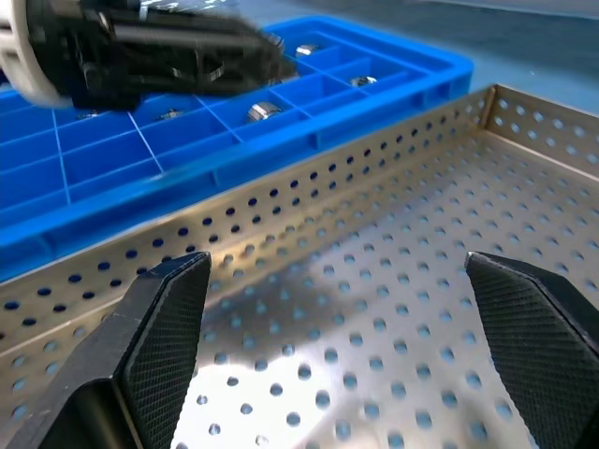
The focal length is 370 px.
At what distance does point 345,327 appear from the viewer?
19.0 cm

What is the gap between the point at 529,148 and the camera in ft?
0.97

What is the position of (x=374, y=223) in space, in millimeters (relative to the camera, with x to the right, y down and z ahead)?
(54, -2, 247)

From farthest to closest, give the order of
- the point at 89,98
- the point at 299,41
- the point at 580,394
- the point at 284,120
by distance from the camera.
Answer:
1. the point at 299,41
2. the point at 284,120
3. the point at 89,98
4. the point at 580,394

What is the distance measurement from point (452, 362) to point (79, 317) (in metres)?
0.20

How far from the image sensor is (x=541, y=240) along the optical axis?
0.22 m

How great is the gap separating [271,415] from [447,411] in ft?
0.25

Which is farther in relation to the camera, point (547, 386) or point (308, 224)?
point (308, 224)

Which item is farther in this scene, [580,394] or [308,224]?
[308,224]

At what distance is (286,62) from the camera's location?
16.8 centimetres

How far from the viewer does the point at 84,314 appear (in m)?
0.21

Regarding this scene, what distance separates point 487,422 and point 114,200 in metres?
0.20

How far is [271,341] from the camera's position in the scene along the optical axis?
0.19m

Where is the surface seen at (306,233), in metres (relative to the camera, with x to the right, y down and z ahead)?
(0.008, 0.005, 0.245)

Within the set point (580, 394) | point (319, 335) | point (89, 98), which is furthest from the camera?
point (319, 335)

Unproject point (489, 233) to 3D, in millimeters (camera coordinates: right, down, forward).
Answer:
(123, 5, 231)

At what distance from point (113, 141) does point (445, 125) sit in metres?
0.26

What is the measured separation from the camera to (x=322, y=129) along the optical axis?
0.24 meters

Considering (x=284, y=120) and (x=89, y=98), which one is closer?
(x=89, y=98)

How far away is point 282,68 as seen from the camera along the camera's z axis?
0.17 metres

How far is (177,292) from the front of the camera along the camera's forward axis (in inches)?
3.12

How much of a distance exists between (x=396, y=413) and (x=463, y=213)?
144 millimetres

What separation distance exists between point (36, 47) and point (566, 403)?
7.79 inches
